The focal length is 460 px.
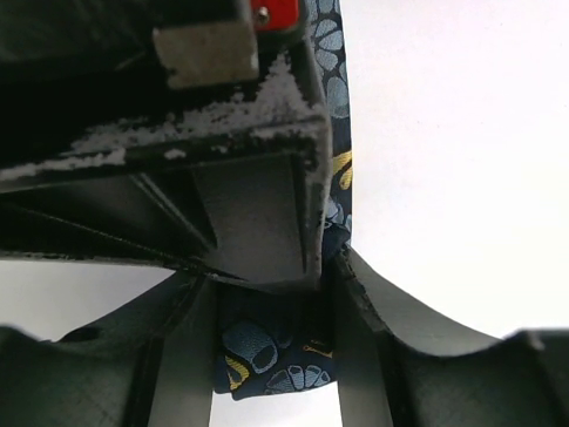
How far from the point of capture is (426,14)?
0.433 feet

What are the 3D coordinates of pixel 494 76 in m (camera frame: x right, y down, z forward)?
(0.065, -0.042, 0.140)

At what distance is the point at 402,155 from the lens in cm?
14.6

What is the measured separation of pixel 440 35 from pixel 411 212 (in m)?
0.056

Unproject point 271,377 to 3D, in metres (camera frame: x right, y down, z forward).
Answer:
(-0.004, 0.049, 0.140)

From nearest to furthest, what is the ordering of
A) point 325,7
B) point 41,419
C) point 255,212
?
point 41,419
point 255,212
point 325,7

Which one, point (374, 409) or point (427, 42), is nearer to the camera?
point (374, 409)

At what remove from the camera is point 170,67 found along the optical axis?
48 millimetres

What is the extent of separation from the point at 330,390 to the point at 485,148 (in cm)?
10.5

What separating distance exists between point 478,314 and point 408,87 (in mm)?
89

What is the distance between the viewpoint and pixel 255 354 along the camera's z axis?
0.138 meters

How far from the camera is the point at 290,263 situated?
9.8 cm

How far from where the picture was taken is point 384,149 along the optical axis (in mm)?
145

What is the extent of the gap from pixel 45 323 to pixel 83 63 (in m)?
0.134

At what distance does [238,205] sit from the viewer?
0.075 meters

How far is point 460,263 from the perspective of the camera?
0.162 m

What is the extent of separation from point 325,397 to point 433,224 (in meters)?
0.079

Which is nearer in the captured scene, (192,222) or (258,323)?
(192,222)

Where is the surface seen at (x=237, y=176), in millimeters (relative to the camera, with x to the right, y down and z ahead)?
(-7, -5, 67)

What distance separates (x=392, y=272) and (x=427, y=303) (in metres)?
0.019

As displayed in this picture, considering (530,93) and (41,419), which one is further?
(530,93)

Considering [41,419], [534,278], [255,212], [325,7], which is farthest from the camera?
[534,278]

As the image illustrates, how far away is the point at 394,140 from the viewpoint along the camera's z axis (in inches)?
5.67
